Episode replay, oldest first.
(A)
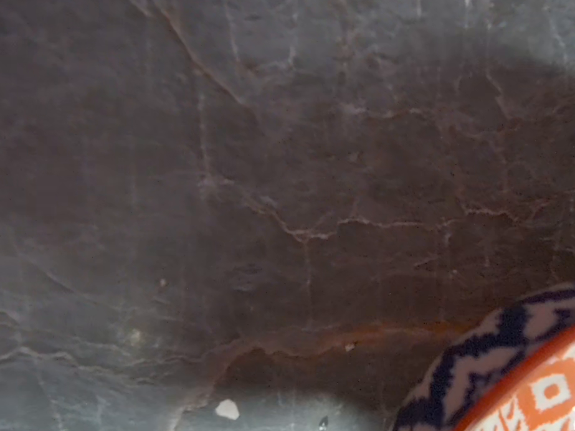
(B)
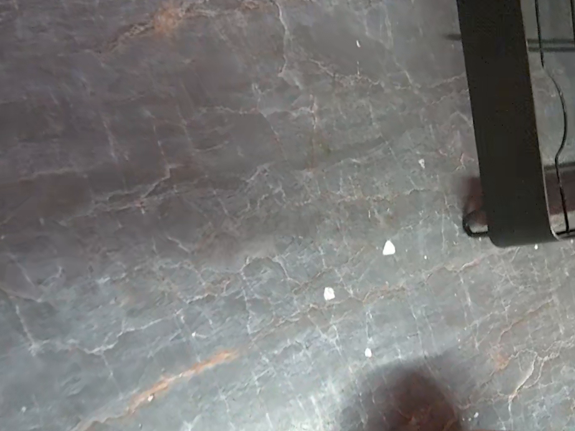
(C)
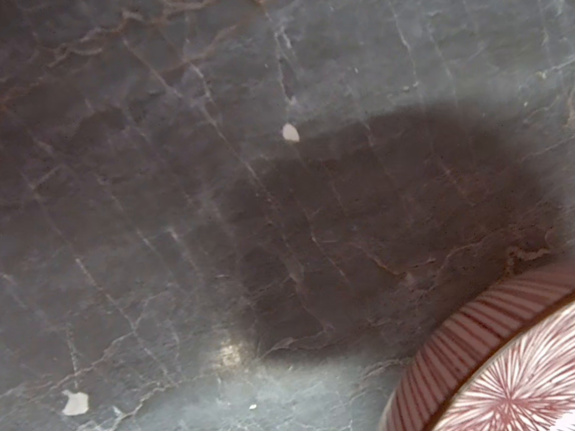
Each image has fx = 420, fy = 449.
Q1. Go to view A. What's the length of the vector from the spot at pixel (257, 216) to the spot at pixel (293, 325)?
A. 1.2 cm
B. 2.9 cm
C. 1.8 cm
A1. B

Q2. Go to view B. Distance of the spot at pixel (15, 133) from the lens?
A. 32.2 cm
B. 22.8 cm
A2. B

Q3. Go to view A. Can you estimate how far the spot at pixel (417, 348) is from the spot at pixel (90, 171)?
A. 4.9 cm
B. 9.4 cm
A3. B

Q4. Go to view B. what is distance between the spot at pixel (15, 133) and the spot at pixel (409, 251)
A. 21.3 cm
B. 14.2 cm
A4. A

